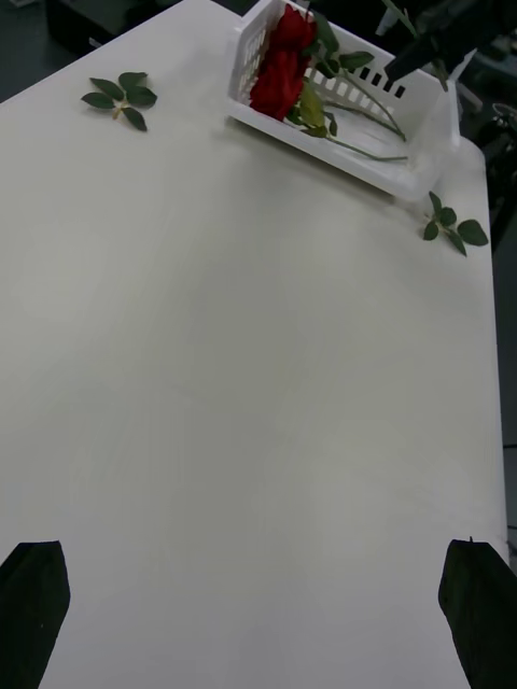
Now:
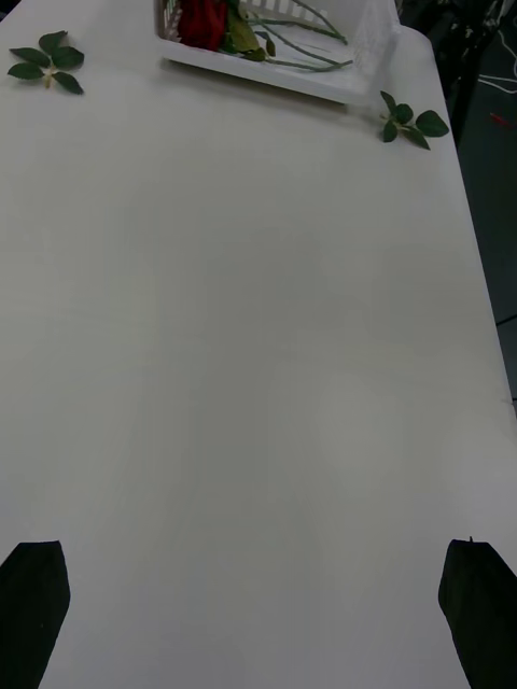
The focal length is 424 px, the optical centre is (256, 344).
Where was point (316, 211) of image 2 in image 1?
[343, 292]
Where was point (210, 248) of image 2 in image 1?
[229, 306]
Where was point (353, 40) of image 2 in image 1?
[413, 139]
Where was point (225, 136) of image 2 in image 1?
[271, 200]
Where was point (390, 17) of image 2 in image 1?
[451, 127]
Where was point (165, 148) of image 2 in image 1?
[210, 198]
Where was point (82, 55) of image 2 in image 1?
[155, 97]
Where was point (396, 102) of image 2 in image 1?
[442, 205]
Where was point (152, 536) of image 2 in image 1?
[87, 610]
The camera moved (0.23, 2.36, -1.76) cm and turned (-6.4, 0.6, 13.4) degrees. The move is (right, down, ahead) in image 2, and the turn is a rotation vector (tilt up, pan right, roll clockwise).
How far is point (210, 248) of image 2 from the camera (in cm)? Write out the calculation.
In image 1: (229, 306)
Lens distortion: small
With the camera's turn undone = (229, 306) rotated by (6.4, -0.6, -13.4) degrees = (210, 266)
Shift in y = 266 - 248 = 18 px
Pixels from centre = 266 - 344 = -78 px
Depth = (focal length · move down - pixels from centre · move ahead) / shift = (424 · 2.36 - (-78) · (-1.76)) / 18 = (1000.64 - 137.28) / 18 = 863.36 / 18 = 48.0 cm
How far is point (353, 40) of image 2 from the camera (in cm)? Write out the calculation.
In image 1: (413, 139)
Lens distortion: too large to triangulate
Estimated depth ≈ 77.5 cm
